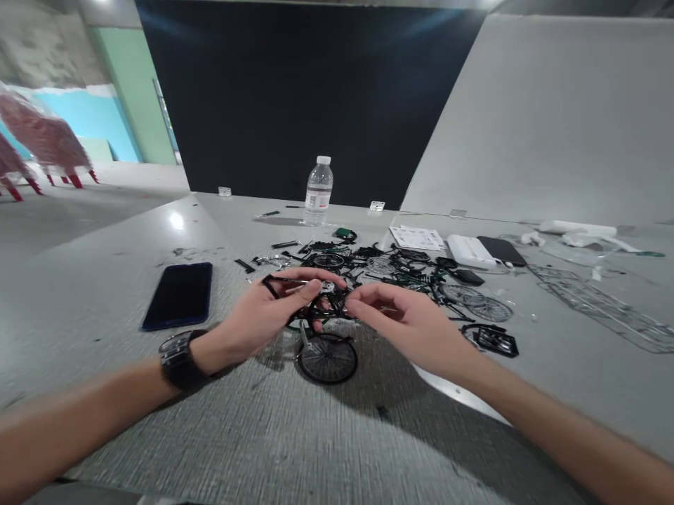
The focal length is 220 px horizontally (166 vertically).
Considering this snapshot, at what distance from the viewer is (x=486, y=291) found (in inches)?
16.84

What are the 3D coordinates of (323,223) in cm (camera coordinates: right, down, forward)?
(-4.0, -11.0, 61.7)

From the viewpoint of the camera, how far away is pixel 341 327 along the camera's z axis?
0.30 metres

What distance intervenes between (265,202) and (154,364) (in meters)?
0.68

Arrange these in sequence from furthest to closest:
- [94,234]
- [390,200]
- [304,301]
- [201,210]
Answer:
[390,200]
[201,210]
[94,234]
[304,301]

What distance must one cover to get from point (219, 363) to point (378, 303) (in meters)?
0.18

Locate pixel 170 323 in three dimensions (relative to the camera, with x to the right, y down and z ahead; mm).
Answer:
(-210, 120, 251)

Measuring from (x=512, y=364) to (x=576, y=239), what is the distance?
2.208 ft

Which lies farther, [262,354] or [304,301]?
[262,354]

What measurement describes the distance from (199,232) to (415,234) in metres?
0.56

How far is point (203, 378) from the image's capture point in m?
0.18

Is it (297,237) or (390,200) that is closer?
(297,237)

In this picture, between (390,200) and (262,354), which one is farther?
(390,200)

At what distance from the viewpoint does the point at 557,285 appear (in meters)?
0.49

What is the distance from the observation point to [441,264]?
1.616 feet

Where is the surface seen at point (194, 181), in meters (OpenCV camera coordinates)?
(-0.529, -0.350, 0.736)

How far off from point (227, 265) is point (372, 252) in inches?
11.93

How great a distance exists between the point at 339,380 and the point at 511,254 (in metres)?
0.56

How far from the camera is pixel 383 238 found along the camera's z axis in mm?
572

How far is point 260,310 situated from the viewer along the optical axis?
19.3 cm

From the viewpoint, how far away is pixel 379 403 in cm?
22.2

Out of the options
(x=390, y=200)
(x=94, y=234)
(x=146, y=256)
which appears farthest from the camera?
(x=390, y=200)

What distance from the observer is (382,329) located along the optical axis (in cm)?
20.9
